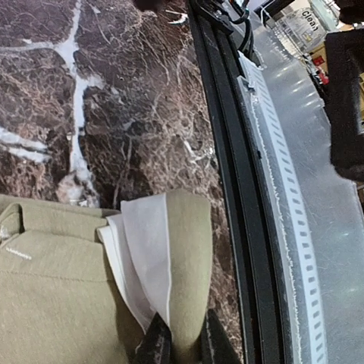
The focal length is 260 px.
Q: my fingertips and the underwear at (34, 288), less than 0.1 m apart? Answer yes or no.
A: Yes.
